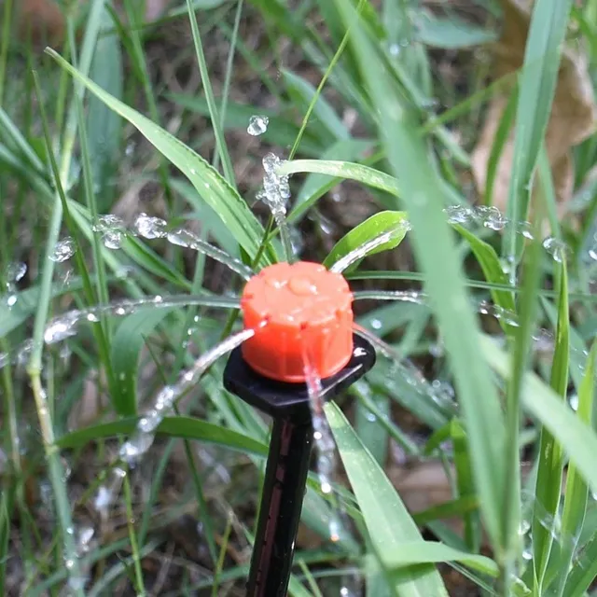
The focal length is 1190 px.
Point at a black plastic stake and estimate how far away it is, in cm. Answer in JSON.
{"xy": [285, 460], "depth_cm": 19.9}
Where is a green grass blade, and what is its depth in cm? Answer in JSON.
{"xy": [551, 448], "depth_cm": 21.7}
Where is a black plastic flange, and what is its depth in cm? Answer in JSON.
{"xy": [293, 392], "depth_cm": 18.4}
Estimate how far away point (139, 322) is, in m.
0.25
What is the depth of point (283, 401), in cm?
18.2
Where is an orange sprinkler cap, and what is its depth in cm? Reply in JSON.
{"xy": [298, 321], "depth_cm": 17.8}
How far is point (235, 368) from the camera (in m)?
0.19
